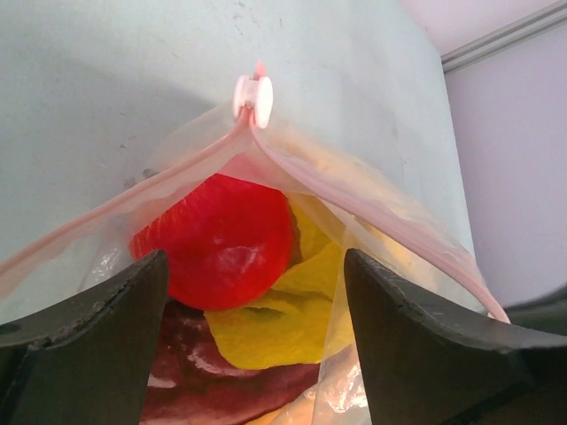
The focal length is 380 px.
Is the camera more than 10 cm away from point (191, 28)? Yep
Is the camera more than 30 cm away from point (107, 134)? Nope
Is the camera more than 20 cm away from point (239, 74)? Yep
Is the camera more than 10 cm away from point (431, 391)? Nope
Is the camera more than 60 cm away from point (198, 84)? Nope
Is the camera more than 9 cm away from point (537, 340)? Nope
